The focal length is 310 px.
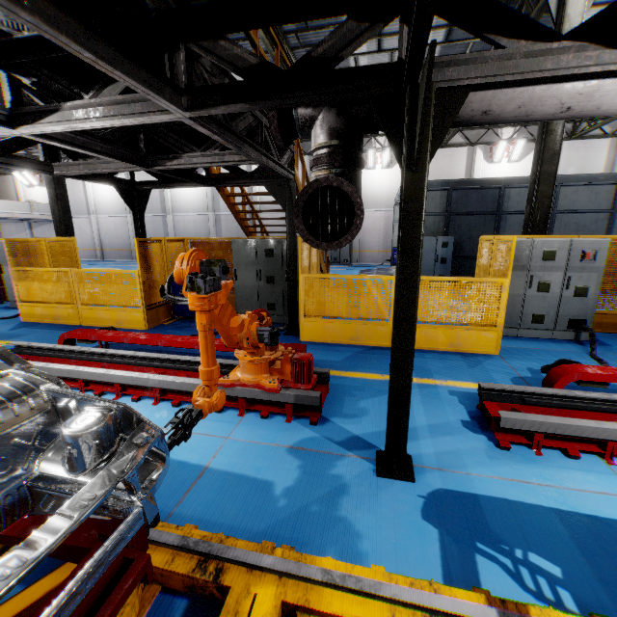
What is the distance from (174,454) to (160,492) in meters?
0.51

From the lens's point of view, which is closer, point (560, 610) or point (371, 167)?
point (560, 610)

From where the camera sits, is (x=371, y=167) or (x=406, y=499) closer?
(x=406, y=499)

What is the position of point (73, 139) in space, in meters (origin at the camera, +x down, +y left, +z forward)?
(-2.16, 3.00, 3.94)

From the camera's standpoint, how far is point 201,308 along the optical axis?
2656 millimetres

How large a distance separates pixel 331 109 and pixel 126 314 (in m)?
7.27

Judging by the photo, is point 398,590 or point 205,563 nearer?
point 398,590

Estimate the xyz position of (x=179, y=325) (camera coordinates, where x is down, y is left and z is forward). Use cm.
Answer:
(44, 339, 813)

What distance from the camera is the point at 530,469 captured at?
10.2ft

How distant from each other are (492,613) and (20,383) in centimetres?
332

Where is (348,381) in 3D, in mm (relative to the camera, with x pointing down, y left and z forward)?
(1177, -647, 4988)

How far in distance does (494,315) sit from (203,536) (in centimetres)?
637

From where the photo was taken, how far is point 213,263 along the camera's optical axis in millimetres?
2910

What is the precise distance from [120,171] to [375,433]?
229 inches

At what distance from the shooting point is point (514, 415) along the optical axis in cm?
337

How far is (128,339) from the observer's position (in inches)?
210

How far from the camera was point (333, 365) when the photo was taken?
18.3 ft

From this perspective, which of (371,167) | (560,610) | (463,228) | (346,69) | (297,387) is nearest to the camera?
(560,610)

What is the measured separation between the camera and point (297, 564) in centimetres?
197

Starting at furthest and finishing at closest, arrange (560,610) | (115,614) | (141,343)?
(141,343) → (560,610) → (115,614)

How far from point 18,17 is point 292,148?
521cm

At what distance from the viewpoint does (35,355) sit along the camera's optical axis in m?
5.54

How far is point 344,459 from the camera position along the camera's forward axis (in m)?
3.26
